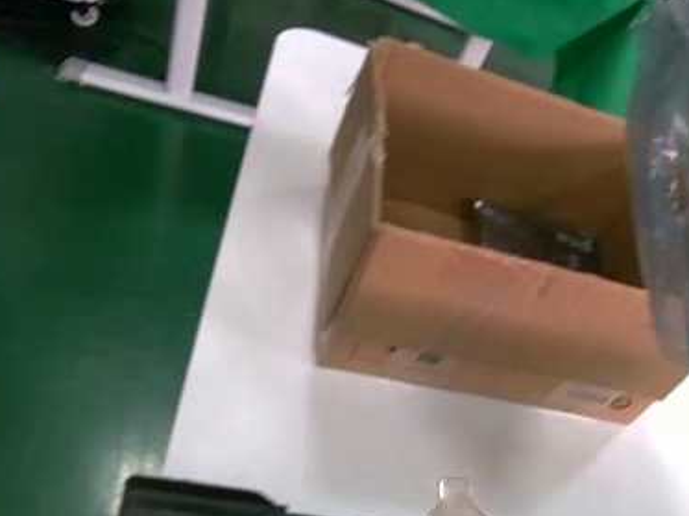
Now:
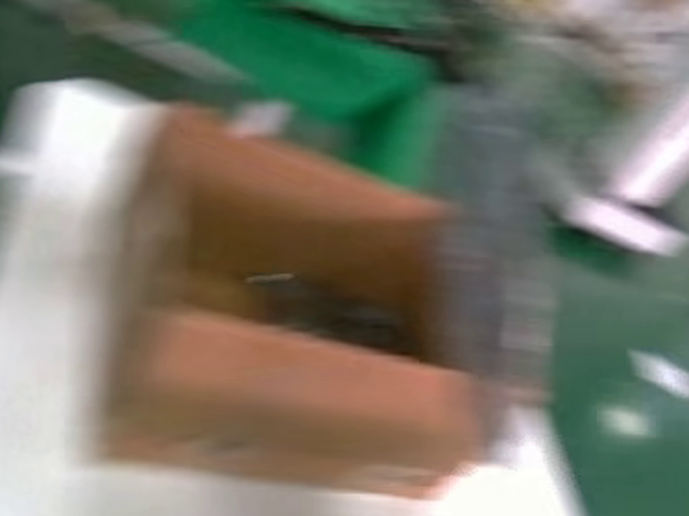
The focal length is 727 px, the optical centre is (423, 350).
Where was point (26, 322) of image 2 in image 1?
[264, 245]
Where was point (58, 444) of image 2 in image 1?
[290, 349]
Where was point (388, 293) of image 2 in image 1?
[590, 217]
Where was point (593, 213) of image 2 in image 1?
out of view
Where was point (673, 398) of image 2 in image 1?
out of view
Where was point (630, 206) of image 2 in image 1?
out of view
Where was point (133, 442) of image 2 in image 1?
[352, 349]
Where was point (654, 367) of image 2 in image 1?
out of view
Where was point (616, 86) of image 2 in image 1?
out of view
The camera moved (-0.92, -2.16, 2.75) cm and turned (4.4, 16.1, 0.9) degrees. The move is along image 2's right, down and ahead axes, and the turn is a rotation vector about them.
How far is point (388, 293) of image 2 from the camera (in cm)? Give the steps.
Same point in image 1: (590, 217)
Lens distortion: small
Without the rotation = (590, 217) rotated by (-4.4, -16.1, -0.9) degrees = (380, 276)
Shift in y = 276 - 293 = -17 px
Pixels from centre = 276 - 350 = -74 px
Depth = (focal length * move down - pixels from centre * move ahead) / shift = (727 * (-2.16) - (-74) * 2.75) / (-17) = (-1570.32 - (-203.5)) / (-17) = -1366.82 / (-17) = 80.4 cm
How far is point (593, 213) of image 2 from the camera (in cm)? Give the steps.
Same point in image 1: out of view, so can't triangulate
Estimated depth ~ 324.0 cm
